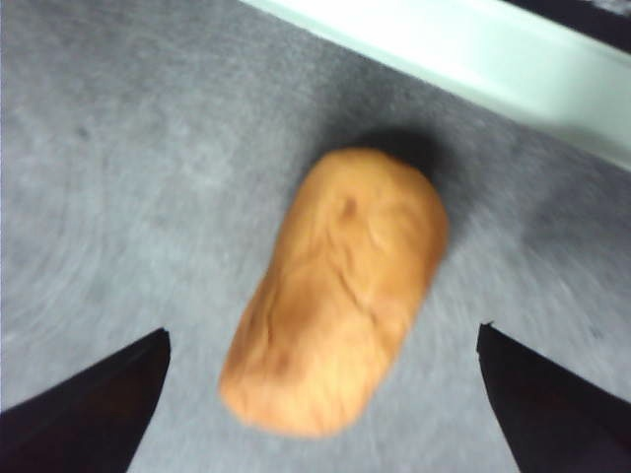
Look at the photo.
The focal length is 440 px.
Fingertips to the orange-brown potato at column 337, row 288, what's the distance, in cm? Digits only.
1.7
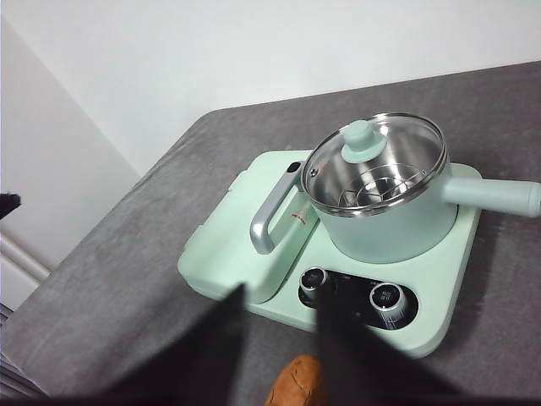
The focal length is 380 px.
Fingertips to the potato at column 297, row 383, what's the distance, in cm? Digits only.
29.6
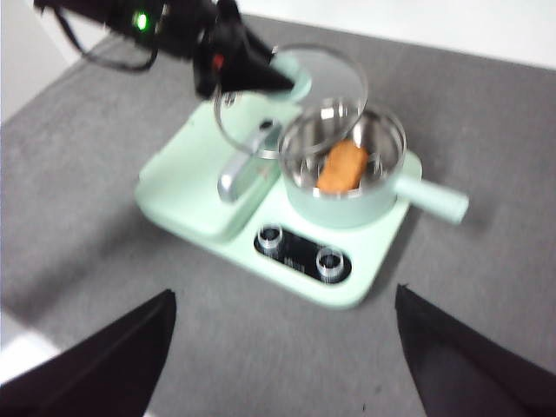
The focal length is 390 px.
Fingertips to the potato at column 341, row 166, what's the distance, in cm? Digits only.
35.6
